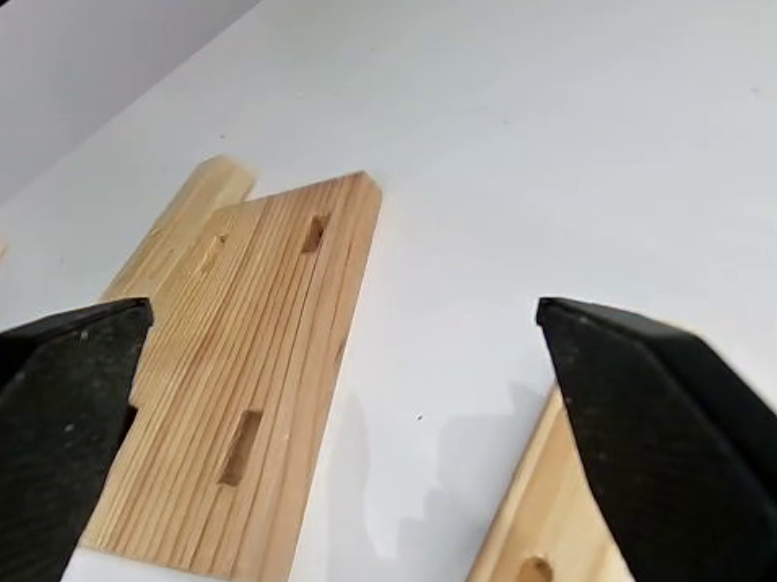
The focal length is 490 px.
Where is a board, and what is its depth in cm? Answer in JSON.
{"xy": [210, 482], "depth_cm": 23.6}
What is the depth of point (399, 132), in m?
0.37
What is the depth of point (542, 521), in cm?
15.0
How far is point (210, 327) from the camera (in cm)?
30.5
